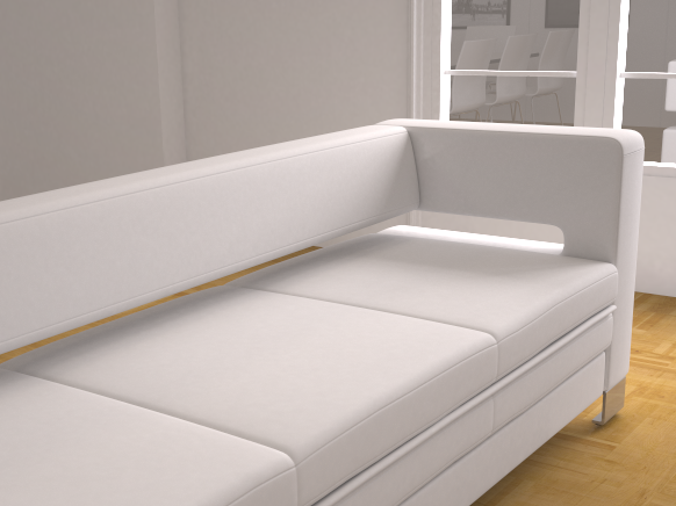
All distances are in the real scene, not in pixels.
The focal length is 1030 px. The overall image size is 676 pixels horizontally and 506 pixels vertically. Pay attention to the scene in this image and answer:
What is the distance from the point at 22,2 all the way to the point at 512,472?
14.5ft

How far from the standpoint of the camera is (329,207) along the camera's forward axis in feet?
9.19

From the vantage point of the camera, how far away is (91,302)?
82.8 inches

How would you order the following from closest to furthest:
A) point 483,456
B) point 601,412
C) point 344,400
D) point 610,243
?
point 344,400 < point 483,456 < point 610,243 < point 601,412

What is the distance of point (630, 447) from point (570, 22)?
2117mm

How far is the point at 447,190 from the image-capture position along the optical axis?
3.15 m

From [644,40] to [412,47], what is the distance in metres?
1.01

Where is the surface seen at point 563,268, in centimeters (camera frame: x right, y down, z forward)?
(60, 4, 280)

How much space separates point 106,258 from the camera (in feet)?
7.02

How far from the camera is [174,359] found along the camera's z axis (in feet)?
6.91

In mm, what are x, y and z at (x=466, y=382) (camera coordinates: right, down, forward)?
(269, 273, 2184)

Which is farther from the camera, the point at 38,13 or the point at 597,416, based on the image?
the point at 38,13

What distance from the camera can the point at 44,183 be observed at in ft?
20.3

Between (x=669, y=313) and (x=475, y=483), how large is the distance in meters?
2.07

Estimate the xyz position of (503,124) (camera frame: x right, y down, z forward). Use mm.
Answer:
(486, -377, 3116)

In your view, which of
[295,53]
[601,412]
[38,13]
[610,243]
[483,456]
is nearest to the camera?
[483,456]

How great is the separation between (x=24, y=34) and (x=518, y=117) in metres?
3.04

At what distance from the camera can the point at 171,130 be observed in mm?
5598

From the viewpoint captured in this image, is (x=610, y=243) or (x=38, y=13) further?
(x=38, y=13)

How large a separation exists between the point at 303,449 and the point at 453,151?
62.0 inches

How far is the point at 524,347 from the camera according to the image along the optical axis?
2.42 meters

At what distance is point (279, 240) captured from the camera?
262 cm

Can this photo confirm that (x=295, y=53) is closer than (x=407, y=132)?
No
